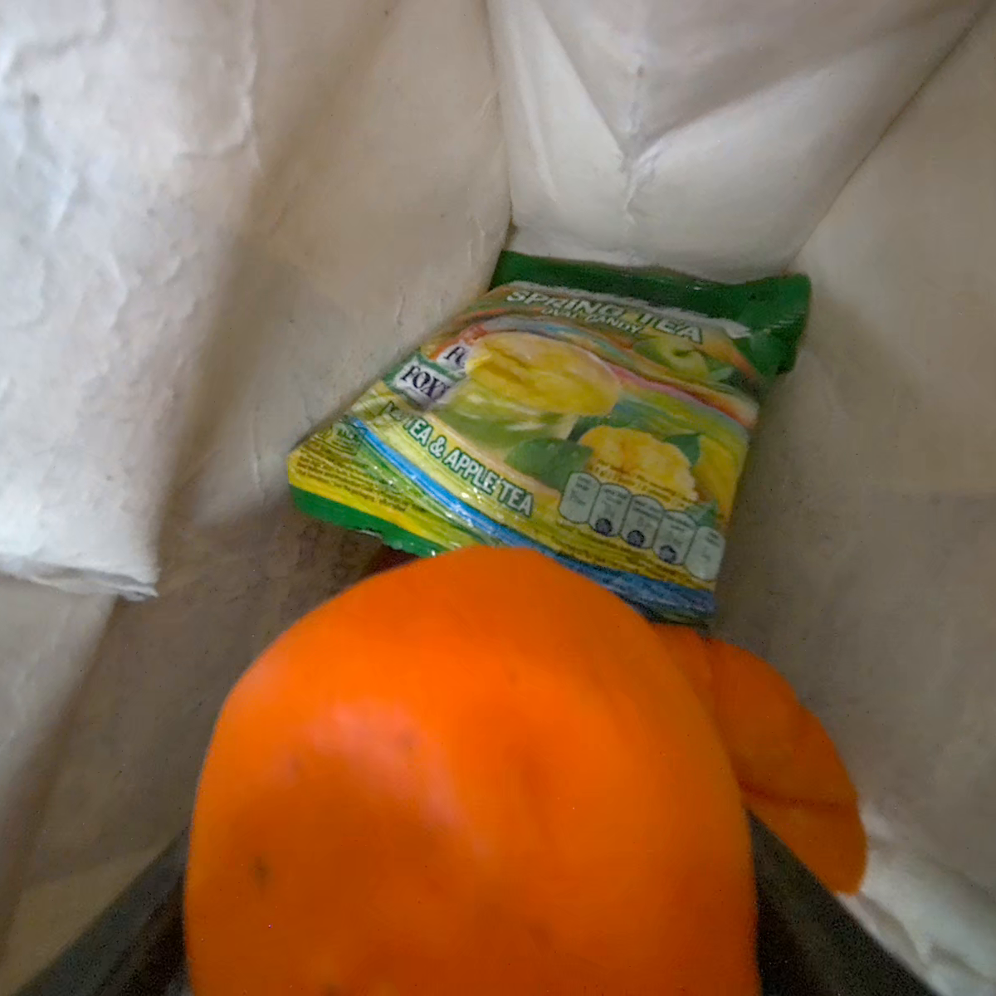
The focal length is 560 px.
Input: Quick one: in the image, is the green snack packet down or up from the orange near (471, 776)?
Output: Up.
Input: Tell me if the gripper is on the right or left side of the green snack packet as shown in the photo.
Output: Left.
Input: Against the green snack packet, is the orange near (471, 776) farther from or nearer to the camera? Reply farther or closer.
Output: Closer.
